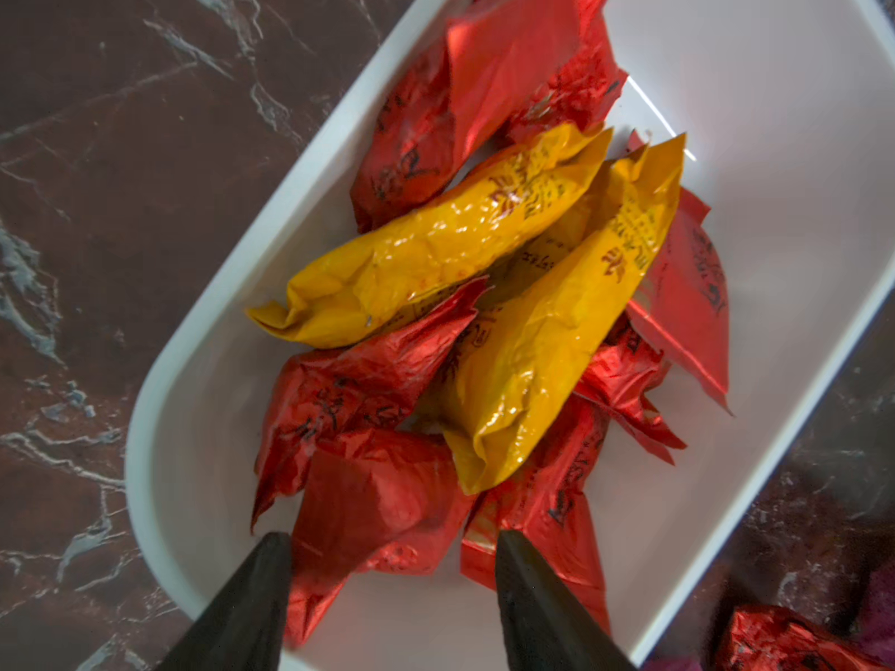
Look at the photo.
To center the red tea bag located at x=357, y=387 on the gripper's axis, what sideways and vertical motion is required? (Unit: metres)
Left: 0.010 meters / up: 0.026 meters.
how much do i slide the jaws over and up or down so they're lined up on the white storage box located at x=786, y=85
(Unit: metres)
Right: 0.142 meters / up: 0.102 meters.
What forward advance puts the fingertips level with the white storage box? (Unit: metres)
0.096 meters.
How far ahead, along the approach direction, is the red tea bag located at x=357, y=387 from the gripper fingers? (Unit: metres)
0.028 meters.
